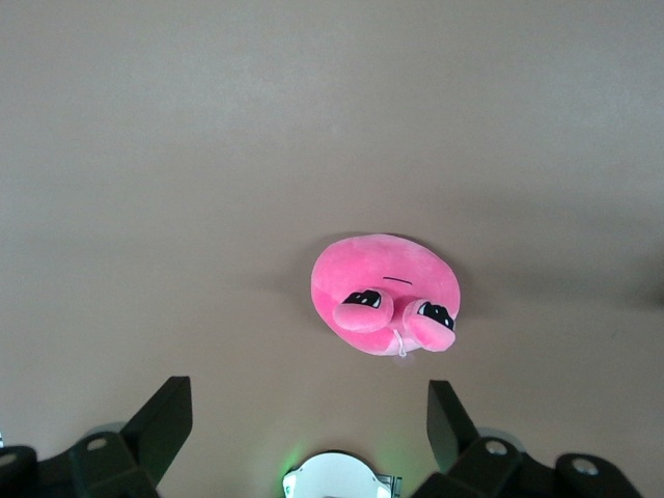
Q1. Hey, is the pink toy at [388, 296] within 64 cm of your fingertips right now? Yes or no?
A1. Yes.

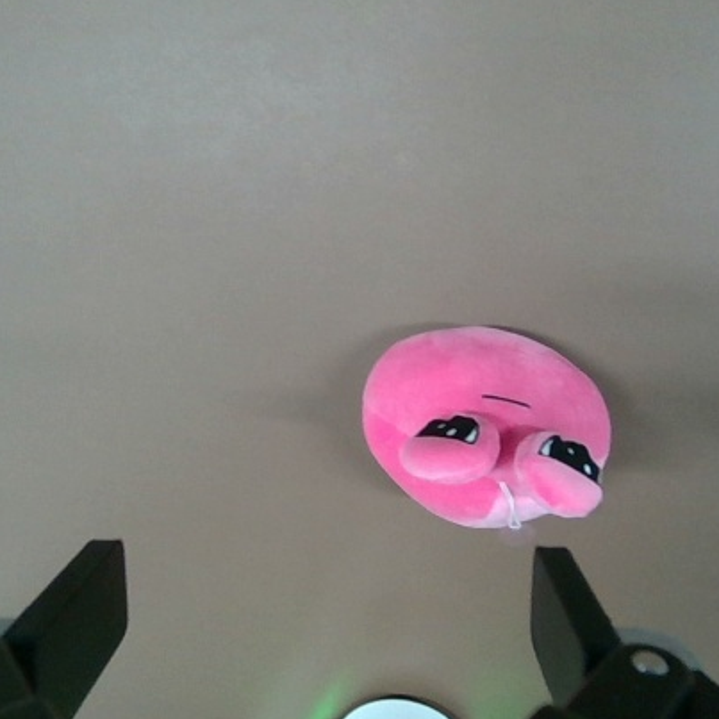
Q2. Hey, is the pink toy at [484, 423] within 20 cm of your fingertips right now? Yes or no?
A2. No.

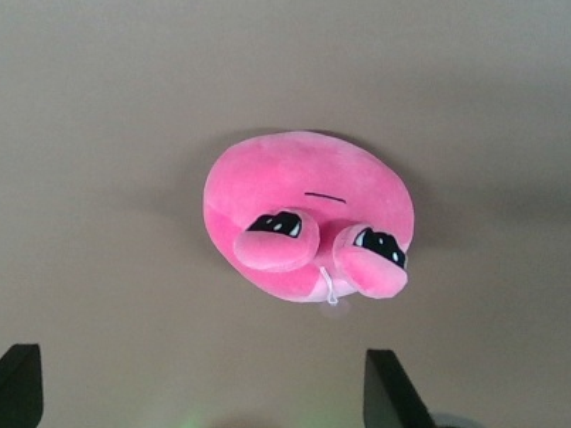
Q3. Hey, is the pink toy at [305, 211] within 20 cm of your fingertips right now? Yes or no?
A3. No.

